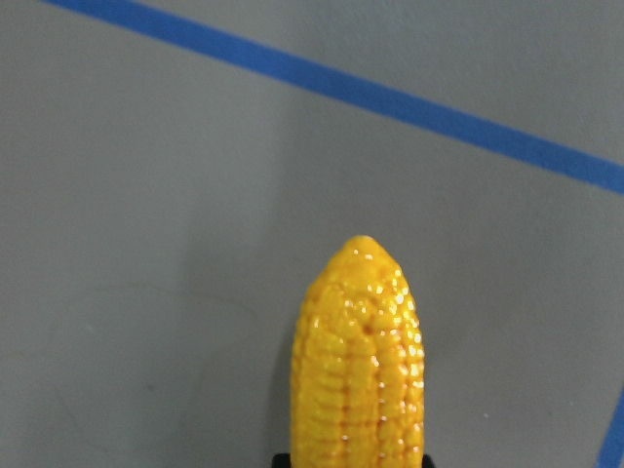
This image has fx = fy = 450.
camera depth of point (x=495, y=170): 17.7 centimetres
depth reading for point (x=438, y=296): 18.1 centimetres
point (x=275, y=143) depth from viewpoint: 17.7 centimetres
